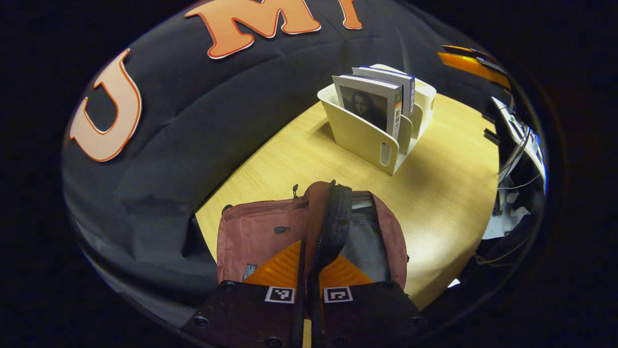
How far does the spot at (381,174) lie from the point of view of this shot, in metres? 0.410 metres.
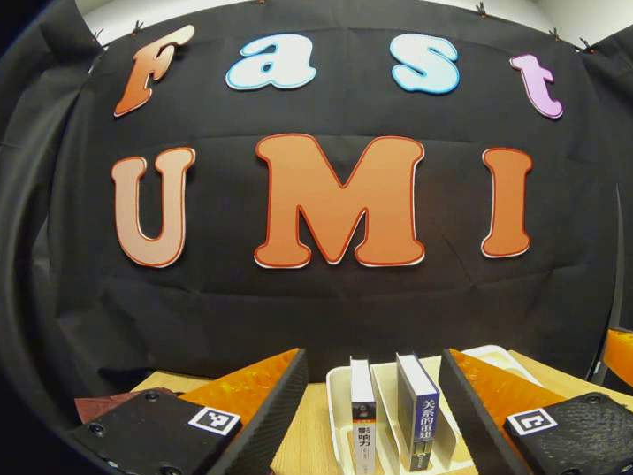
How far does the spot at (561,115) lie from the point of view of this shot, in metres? 0.560 metres.
